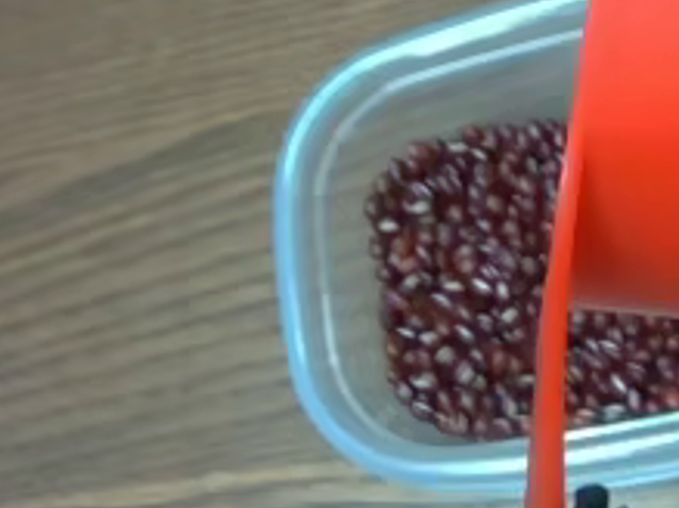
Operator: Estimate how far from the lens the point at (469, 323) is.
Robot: 27.9 centimetres
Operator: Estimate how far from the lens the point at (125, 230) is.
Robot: 37.6 centimetres
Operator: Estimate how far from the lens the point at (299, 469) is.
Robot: 32.8 centimetres
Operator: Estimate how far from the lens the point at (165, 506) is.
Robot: 34.5 centimetres
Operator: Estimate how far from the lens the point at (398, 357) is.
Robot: 28.0 centimetres
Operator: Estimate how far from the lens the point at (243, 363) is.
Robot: 34.5 centimetres
